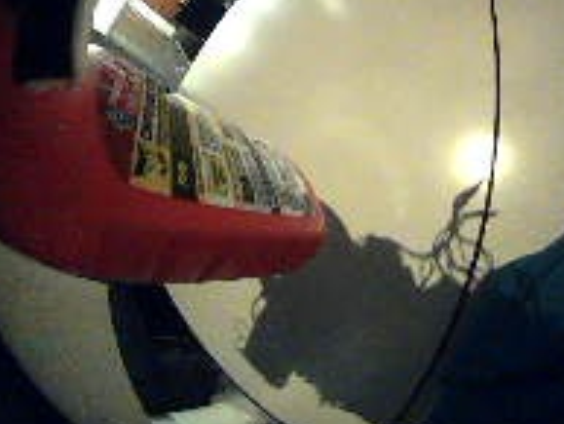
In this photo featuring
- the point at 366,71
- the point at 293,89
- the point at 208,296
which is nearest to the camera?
the point at 366,71

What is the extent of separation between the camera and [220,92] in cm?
42.8

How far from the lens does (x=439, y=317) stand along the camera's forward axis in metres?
0.142

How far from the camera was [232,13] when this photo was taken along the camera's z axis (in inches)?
22.68

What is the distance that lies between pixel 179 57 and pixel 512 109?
4.284 m

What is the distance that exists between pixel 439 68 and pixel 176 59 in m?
3.995

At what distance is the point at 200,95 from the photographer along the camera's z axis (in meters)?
0.504

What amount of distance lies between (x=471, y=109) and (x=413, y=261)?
0.140 metres

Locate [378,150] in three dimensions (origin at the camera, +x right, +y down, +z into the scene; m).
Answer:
(0.089, -0.054, 0.185)

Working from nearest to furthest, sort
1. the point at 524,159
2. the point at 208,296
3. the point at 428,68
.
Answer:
1. the point at 524,159
2. the point at 428,68
3. the point at 208,296

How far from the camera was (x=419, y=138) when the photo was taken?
0.521ft

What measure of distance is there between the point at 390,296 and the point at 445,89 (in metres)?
0.194

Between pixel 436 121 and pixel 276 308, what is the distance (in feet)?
0.817

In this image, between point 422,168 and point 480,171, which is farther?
point 422,168

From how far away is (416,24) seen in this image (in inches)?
6.14

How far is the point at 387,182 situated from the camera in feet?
0.584

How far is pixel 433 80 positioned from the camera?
0.147m

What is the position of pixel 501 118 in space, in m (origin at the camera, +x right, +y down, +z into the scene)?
(0.180, -0.062, 0.110)

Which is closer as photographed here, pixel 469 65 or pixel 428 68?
pixel 469 65

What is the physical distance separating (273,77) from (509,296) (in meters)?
0.386

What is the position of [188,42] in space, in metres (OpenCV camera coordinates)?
(-2.314, -3.347, 3.766)

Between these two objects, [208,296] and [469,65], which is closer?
[469,65]

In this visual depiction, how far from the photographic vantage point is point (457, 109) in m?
0.134
